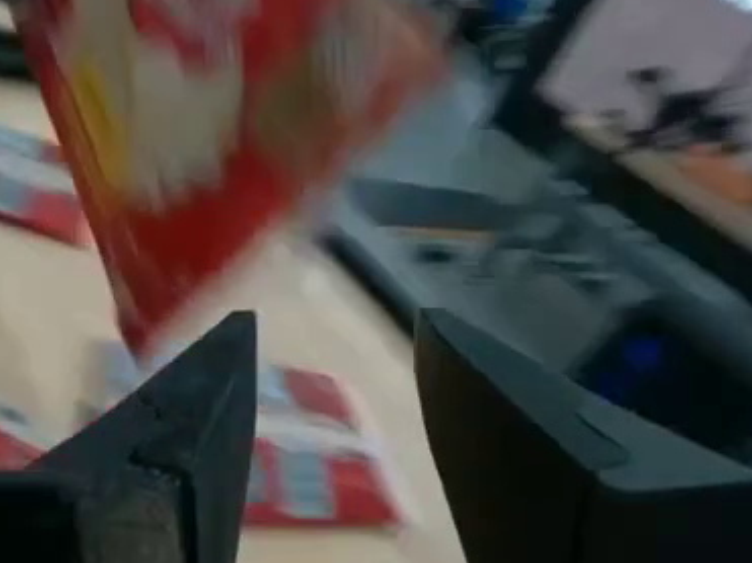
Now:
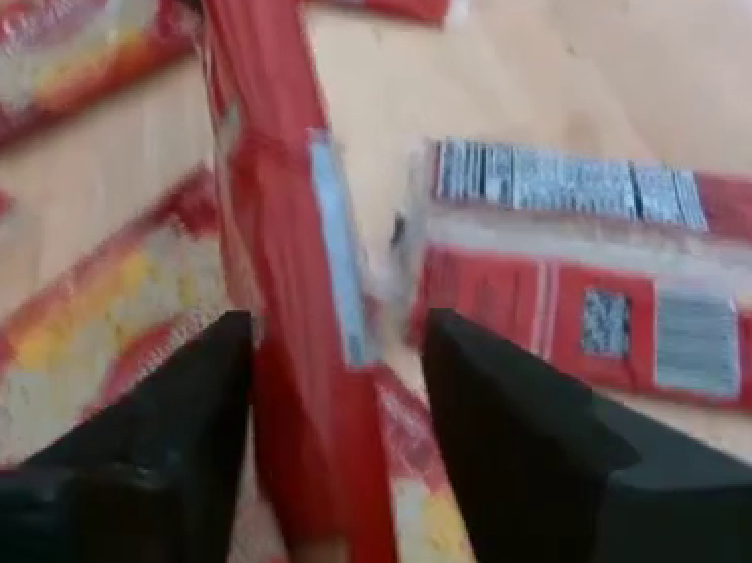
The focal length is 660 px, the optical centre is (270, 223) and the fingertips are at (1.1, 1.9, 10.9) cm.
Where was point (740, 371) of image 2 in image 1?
[334, 497]
